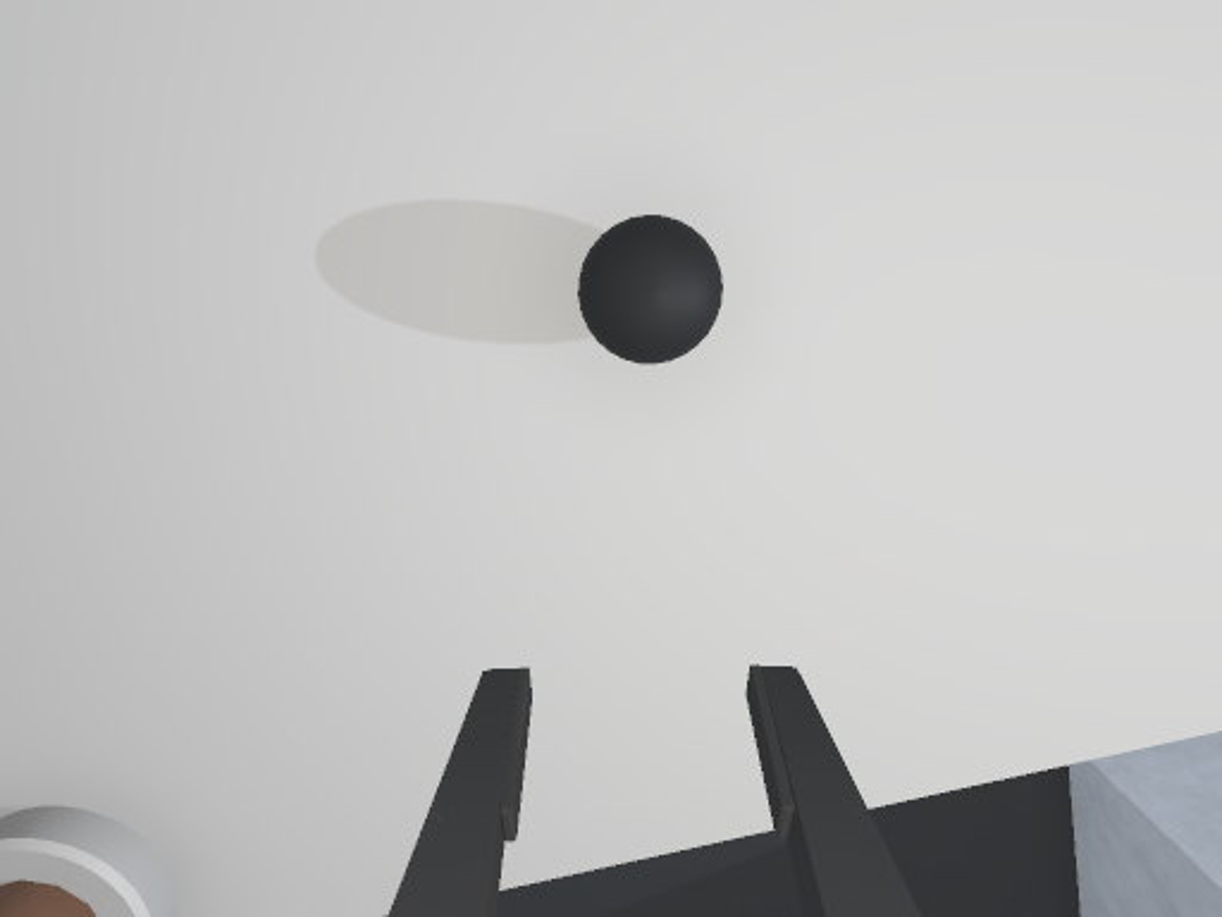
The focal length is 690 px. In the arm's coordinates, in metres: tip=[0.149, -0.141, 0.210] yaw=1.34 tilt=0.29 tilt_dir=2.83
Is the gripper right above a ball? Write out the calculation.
Ball: pixel (650, 290)
Where the gripper would land: (614, 473)
Gap right in the picture ≈ 0.010 m
Gap up in the picture ≈ 0.068 m
Picture right, in the arm's axes = (cos(yaw), sin(yaw)) = (cos(1.34), sin(1.34)) = (0.229, 0.973)
Picture up, in the arm's axes = (-sin(yaw), cos(yaw)) = (-0.973, 0.229)
Move = gap right * picture right + gap up * picture up = 0.010 * (0.229, 0.973) + 0.068 * (-0.973, 0.229) = (-0.064, 0.025) m
New position = tip + move = (0.149, -0.141) + (-0.064, 0.025) = (0.085, -0.116) m
Length of the move = sqrt((-0.064)^2 + 0.025^2) = 0.069 m
Lined up (within 0.02 m)? 0.069 >= 0.02, so no
